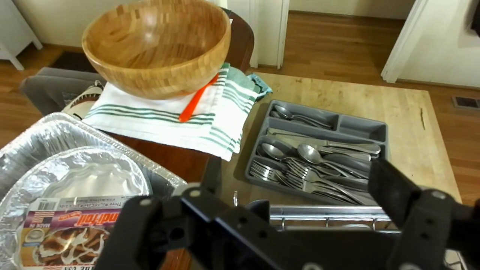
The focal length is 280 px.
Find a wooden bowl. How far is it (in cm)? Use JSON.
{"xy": [155, 43], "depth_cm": 64.7}
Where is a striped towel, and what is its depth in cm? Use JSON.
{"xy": [217, 143], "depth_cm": 52.6}
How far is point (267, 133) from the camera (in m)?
0.72
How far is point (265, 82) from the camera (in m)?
0.86
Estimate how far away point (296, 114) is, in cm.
74.4
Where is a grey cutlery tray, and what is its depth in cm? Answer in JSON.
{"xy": [355, 129], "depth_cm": 72.6}
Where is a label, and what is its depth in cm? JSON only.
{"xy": [69, 223], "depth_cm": 41.3}
